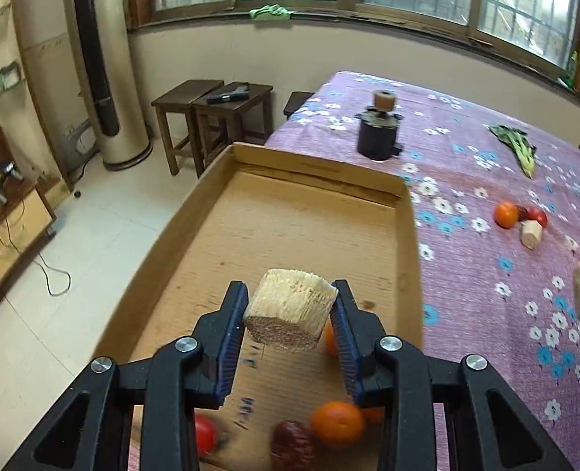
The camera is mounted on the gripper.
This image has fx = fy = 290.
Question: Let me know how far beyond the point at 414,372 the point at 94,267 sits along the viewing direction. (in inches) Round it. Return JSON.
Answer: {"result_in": 42}

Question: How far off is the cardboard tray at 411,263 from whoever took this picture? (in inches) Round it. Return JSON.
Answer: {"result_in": 9}

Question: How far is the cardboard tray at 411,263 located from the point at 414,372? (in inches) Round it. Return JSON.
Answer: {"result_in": 7}

